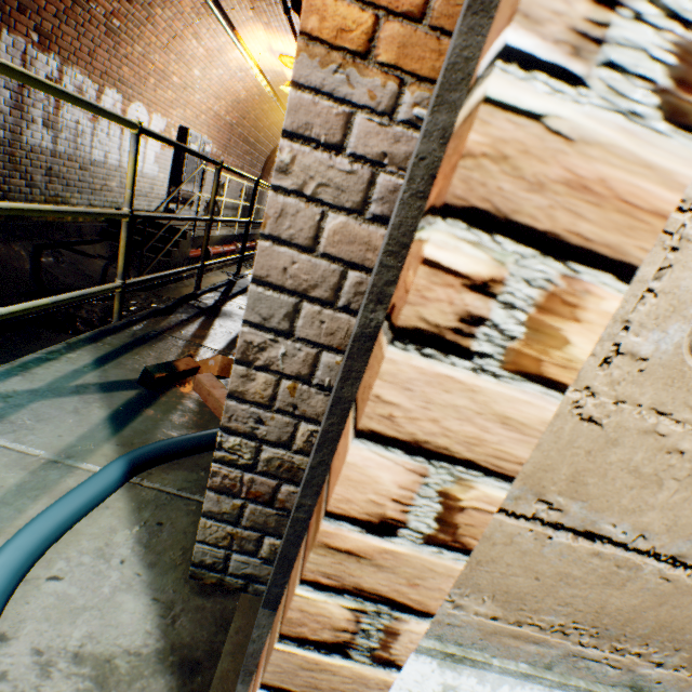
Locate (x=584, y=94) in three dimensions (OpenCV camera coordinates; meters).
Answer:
(0.18, -0.19, 0.26)

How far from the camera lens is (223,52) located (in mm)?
6977

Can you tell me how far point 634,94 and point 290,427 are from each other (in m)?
0.79

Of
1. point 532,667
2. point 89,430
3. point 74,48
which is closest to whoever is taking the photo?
point 532,667

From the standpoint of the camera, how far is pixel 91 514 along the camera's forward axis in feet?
3.64

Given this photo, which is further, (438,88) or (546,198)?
(438,88)

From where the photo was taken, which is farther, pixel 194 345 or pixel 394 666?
pixel 194 345

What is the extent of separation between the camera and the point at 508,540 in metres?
0.79

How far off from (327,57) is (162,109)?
8505 millimetres

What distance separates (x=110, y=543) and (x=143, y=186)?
321 inches

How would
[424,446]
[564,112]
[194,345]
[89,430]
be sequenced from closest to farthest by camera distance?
[564,112] < [424,446] < [89,430] < [194,345]

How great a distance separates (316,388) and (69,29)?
676 centimetres

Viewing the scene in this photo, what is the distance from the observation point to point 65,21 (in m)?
4.49

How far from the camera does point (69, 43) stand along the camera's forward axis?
4684 mm

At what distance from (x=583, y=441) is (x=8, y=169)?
667 cm

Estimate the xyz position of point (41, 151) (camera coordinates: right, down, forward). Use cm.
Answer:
(-429, -273, 487)

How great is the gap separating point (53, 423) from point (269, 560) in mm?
1091

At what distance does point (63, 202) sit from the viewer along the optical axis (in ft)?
18.0

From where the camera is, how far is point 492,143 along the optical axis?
269 mm

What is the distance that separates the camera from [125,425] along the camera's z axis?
151 cm

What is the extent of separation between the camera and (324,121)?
636 mm

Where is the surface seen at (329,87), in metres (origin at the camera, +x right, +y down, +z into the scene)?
(-0.03, -0.46, 0.62)

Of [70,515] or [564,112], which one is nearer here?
[564,112]
